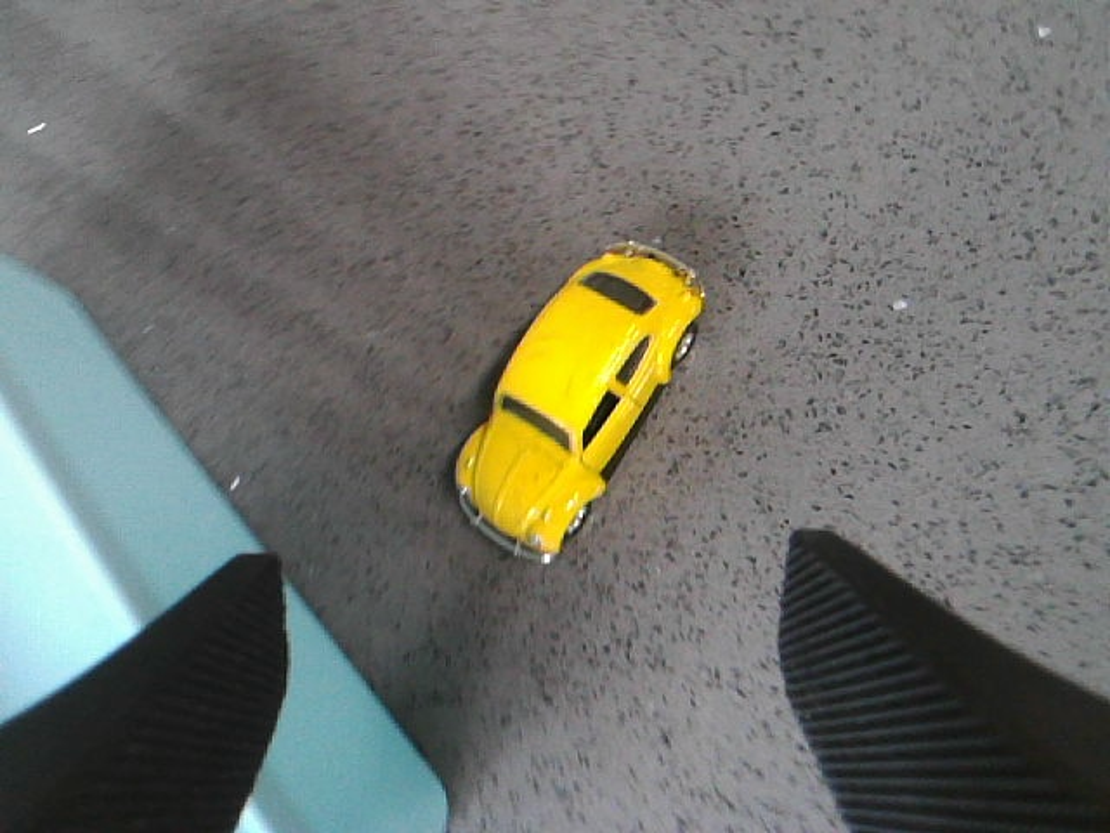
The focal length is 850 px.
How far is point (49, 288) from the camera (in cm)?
38.9
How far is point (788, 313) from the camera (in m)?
0.29
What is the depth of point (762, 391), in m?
0.29
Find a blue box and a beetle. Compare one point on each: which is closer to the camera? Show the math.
Blue box: at (104, 556), depth ≈ 23.3 cm
Beetle: at (581, 396), depth ≈ 26.5 cm
Compare the depths: 23.3 < 26.5
Answer: blue box
